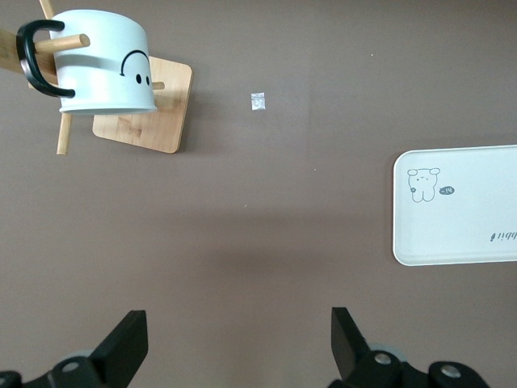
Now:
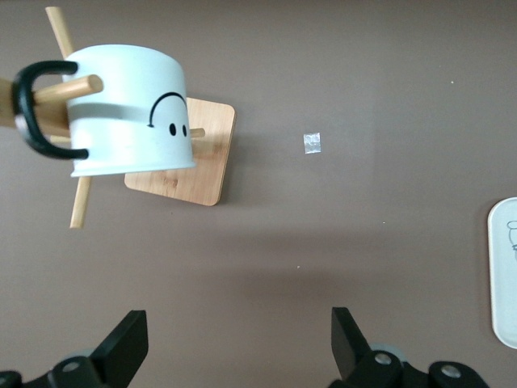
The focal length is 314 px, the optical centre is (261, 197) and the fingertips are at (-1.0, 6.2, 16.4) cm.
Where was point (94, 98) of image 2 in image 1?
[79, 51]
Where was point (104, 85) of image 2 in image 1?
[90, 41]
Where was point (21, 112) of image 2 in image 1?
[25, 58]
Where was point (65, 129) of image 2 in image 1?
[53, 75]
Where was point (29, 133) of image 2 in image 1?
[32, 74]
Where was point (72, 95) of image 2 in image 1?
[66, 48]
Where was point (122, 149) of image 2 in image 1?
[100, 91]
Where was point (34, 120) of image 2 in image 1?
[35, 65]
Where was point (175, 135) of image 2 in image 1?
[140, 83]
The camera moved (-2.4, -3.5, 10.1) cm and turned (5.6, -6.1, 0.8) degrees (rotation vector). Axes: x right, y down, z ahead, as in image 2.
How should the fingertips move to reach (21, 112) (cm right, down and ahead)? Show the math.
In image 1: (25, 58)
Lens distortion: small
Corrected for the turn = (25, 58) rotated by (-5.6, 6.1, -0.8) degrees = (79, 104)
Shift in x = 79 - 21 = 58 px
Pixels from centre = 79 - 261 = -182 px
Depth = (focal length × move right - pixels from centre × move ahead) / shift = (314 × (-2.4) - (-182) × 10.1) / 58 = (-753.6 - (-1838.2)) / 58 = 1084.6 / 58 = 18.7 cm
Right of the camera = (x - centre x) × depth / focal length = (21 - 261) × 18.7 / 314 = -14.3 cm
Down from the camera = (y - centre y) × depth / focal length = (112 - 197) × 18.7 / 314 = -5.1 cm
Offset = (right, down, depth) - fingertips = (-14.3, -5.1, 18.7) - (-1.0, 6.2, 16.4) = (-13.3, -11.3, 2.3) cm
Between the fingers? no
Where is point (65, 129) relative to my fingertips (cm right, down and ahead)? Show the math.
In image 1: (53, 75)
Lens distortion: small
Corrected for the turn = (53, 75) rotated by (-5.6, 6.1, -0.8) degrees = (102, 118)
Shift in x = 102 - 65 = 37 px
Pixels from centre = 102 - 261 = -159 px
Depth = (focal length × move right - pixels from centre × move ahead) / shift = (314 × (-2.4) - (-159) × 10.1) / 37 = (-753.6 - (-1605.9)) / 37 = 852.3 / 37 = 23.0 cm
Right of the camera = (x - centre x) × depth / focal length = (65 - 261) × 23.0 / 314 = -14.4 cm
Down from the camera = (y - centre y) × depth / focal length = (129 - 197) × 23.0 / 314 = -5.0 cm
Offset = (right, down, depth) - fingertips = (-14.4, -5.0, 23.0) - (-1.0, 6.2, 16.4) = (-13.4, -11.2, 6.6) cm
Between the fingers? no
